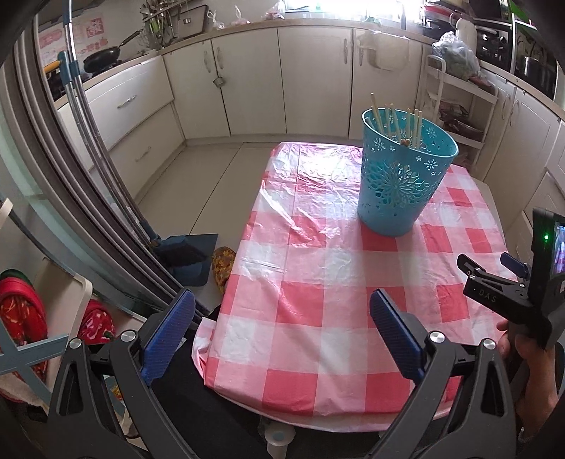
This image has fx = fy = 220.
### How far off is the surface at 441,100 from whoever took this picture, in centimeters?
74.6 cm, roughly.

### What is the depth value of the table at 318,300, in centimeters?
Around 25.4 cm.

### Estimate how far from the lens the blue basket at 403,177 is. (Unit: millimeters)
Looks like 217 mm.

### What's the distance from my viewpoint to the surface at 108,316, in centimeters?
The camera is 28.0 cm from the surface at 108,316.

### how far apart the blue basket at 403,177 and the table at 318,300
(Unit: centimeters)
~17.9 cm

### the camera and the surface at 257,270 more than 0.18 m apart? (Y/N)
Y

